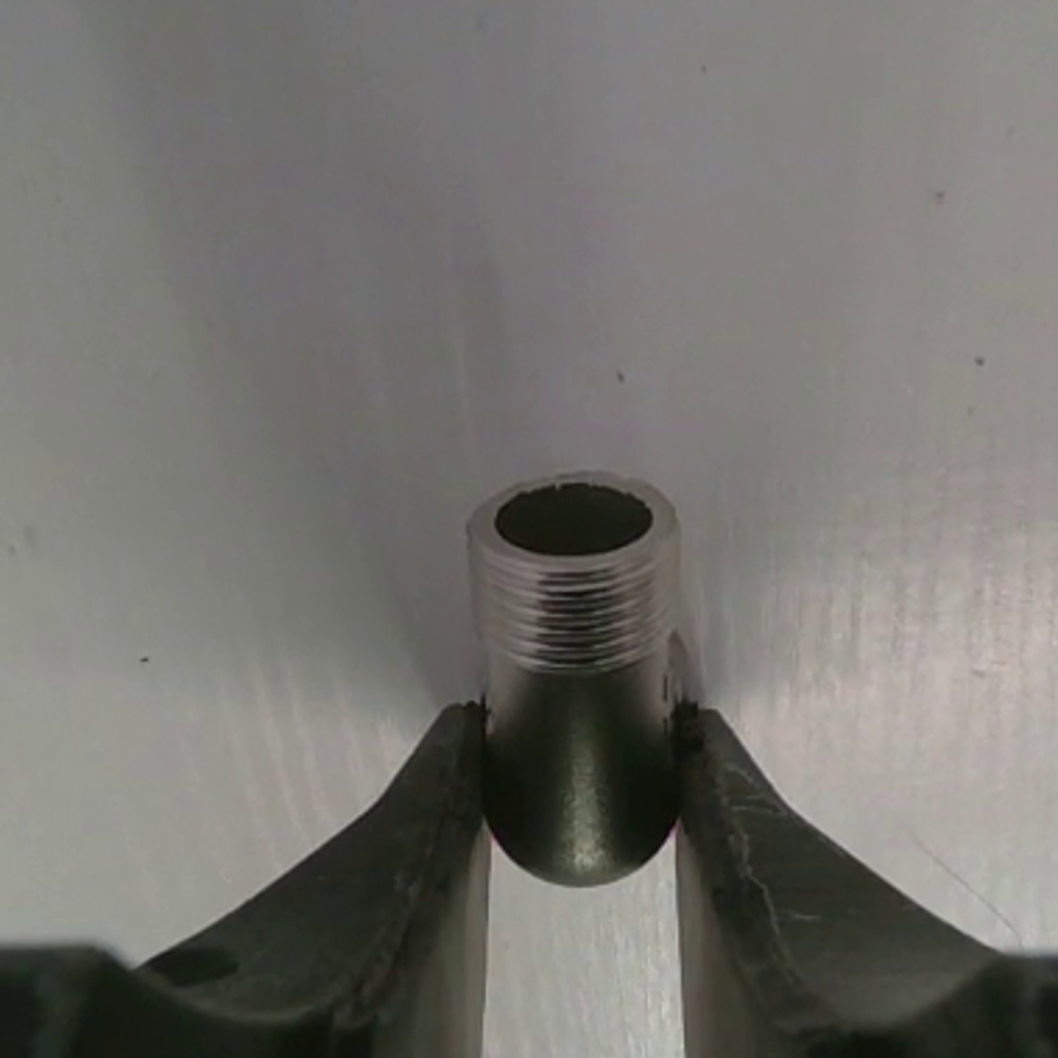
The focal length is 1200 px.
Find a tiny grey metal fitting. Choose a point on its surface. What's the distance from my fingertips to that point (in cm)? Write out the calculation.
Where the fingertips would meet: at (588, 737), depth ≈ 14.9 cm
Tiny grey metal fitting: at (573, 534), depth ≈ 12.3 cm
Ahead = object depth - fingertip depth = 12.3 - 14.9 = -2.6 cm
Right of the fingertips ≈ -0.1 cm
Down from the fingertips ≈ -2.4 cm
Straight-line distance = √(ahead² + right² + down²) = √((-2.6)² + (-0.1)² + (-2.4)²) = 3.5 cm
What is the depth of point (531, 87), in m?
0.115
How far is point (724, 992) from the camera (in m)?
0.087
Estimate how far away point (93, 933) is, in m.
0.171
